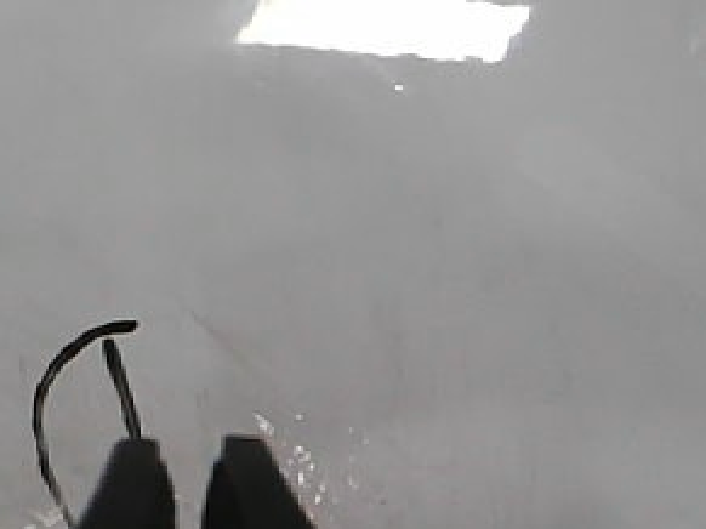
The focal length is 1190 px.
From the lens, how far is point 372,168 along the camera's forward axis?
0.399 metres

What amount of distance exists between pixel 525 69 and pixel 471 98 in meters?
0.042

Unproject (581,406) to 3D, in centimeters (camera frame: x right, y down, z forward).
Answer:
(8.2, 5.1, 46.0)

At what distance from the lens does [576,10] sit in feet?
1.712

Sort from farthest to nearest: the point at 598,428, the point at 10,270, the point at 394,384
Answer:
the point at 598,428, the point at 394,384, the point at 10,270

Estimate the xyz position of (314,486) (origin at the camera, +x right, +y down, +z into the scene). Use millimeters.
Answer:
(-11, 63, 349)

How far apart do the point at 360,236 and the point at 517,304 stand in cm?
8.4

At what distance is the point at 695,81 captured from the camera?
58.7cm

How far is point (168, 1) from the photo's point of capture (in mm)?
344

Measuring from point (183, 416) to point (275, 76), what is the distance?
0.115 metres

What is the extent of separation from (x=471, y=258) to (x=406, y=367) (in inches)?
2.30

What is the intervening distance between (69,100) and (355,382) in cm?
12.6

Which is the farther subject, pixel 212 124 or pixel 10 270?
pixel 212 124

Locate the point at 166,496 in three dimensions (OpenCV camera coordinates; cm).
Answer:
(-1.6, 2.0, 10.1)

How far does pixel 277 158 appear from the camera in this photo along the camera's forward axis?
366 mm

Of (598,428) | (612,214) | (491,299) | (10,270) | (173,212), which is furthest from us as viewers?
(612,214)

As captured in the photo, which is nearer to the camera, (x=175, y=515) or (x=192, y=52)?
(x=175, y=515)

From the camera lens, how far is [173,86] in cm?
33.8

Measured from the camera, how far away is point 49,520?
0.281m

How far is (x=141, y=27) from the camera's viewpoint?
33.4cm

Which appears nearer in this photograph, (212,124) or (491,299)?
(212,124)

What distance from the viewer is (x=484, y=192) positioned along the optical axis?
0.443m

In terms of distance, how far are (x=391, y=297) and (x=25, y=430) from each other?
14.6cm
